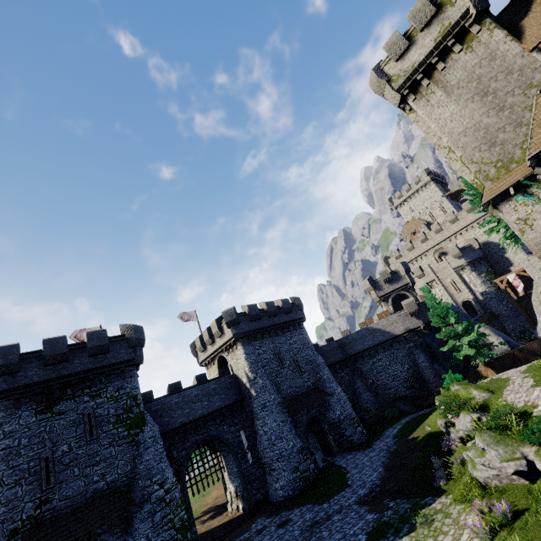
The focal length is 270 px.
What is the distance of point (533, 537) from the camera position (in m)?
8.80

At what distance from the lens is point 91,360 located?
20.0m

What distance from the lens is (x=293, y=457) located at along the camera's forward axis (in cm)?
2372

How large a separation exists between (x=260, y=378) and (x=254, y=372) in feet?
2.90

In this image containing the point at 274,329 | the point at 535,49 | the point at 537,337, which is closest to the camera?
the point at 535,49

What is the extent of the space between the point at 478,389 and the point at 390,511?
10487mm

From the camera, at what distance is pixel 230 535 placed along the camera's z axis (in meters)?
20.6

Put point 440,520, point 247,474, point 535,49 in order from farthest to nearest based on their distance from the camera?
1. point 247,474
2. point 535,49
3. point 440,520

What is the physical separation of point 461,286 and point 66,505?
5519 cm

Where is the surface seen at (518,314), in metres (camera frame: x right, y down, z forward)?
(38.46, 6.88, 41.94)

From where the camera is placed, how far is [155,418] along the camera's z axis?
23047 mm

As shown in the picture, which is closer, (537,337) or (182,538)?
(182,538)

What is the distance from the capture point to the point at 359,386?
3494 cm

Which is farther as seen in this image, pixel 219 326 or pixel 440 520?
pixel 219 326

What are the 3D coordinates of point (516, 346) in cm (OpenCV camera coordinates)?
(2788, 856, 3061)

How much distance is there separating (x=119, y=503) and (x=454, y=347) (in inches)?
1262

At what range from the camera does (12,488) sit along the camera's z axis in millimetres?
15273

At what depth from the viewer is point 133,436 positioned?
63.6ft

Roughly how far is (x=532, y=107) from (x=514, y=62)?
4.34 m

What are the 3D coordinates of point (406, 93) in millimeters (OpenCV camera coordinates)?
(10596, -13830, 21125)

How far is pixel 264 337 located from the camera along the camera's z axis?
29.9 metres

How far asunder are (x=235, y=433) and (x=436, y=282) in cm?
4265

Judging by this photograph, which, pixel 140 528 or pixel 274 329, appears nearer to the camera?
pixel 140 528
